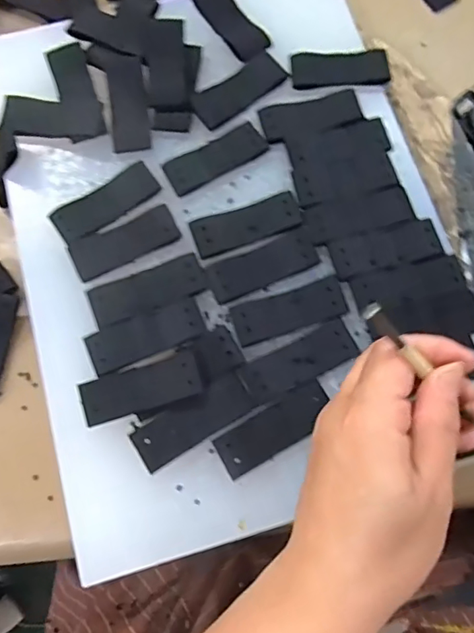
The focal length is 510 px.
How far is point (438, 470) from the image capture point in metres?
0.206

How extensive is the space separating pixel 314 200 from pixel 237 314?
0.285 ft

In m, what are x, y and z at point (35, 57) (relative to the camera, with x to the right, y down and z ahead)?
(-0.136, -0.174, 0.341)

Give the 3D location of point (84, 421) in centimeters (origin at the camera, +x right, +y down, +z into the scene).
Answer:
(-8.3, 5.7, 27.8)

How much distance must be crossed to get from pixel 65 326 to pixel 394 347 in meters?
0.184

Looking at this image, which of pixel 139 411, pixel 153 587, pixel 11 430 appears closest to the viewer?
pixel 139 411

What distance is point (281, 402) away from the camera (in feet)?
0.931

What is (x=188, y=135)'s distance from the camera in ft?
1.088

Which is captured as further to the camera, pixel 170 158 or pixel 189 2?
pixel 189 2

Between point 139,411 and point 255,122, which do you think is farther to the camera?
point 255,122

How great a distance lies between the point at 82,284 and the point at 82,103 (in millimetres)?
128

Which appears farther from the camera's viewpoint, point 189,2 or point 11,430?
point 189,2

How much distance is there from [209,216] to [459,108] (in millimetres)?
207

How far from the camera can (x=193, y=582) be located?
34.6cm

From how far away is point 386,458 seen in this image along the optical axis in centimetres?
19.8

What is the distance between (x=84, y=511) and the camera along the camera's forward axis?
0.881ft

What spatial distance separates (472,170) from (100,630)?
1.326 feet

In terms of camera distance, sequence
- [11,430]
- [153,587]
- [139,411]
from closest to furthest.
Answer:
[139,411], [11,430], [153,587]

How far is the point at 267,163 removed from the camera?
326 mm

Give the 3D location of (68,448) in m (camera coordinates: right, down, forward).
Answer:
(-0.091, 0.072, 0.276)

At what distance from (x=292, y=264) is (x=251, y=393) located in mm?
81

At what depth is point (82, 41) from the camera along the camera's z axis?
346 millimetres

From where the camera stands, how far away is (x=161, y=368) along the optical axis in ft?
0.928
